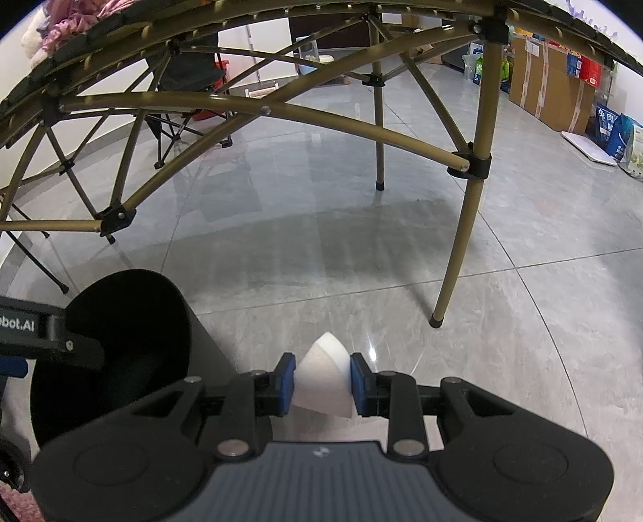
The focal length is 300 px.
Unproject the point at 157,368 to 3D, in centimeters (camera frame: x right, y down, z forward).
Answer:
(-24.2, 11.4, 38.0)

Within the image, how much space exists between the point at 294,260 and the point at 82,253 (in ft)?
2.567

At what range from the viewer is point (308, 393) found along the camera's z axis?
0.435 feet

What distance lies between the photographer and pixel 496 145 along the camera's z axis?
947 millimetres

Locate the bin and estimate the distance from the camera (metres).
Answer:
(133, 289), 0.285 metres

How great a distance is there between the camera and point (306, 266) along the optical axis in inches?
24.68

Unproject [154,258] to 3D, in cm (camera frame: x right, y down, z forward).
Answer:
(-44.2, -8.3, 69.8)

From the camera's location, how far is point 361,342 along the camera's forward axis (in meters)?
0.509

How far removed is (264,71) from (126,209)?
172.5 centimetres

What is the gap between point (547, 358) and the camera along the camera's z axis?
439 mm

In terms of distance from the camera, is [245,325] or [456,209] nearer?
[245,325]

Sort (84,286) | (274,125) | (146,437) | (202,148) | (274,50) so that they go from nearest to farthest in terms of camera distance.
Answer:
(146,437)
(202,148)
(84,286)
(274,125)
(274,50)

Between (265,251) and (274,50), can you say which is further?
(274,50)

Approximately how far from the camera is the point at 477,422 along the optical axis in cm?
6.2

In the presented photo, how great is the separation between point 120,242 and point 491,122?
0.967 meters

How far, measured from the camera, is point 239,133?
115.0 cm

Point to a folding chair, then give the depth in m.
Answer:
(189, 72), 0.997 m

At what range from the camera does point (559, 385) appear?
15.84 inches

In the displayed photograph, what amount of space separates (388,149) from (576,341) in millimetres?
816
